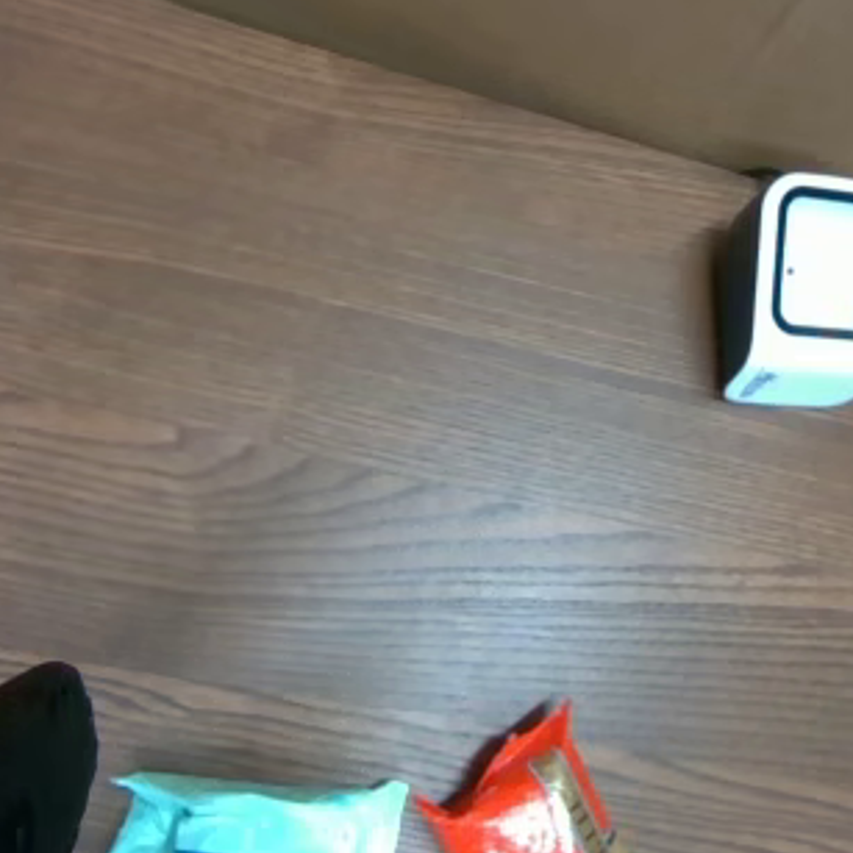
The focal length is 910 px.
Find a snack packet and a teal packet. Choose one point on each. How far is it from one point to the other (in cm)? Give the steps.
Snack packet: at (529, 837), depth ≈ 45.6 cm
Teal packet: at (220, 837), depth ≈ 40.4 cm
Offset across the image ≈ 14.0 cm
Depth offset = 45.6 - 40.4 = 5.2 cm
Distance = sqrt(offset across the image^2 + depth offset^2) = sqrt(14.0^2 + 5.2^2) = 14.9 cm
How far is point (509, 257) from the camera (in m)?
0.556
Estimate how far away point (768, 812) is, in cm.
49.6
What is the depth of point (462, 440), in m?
0.514
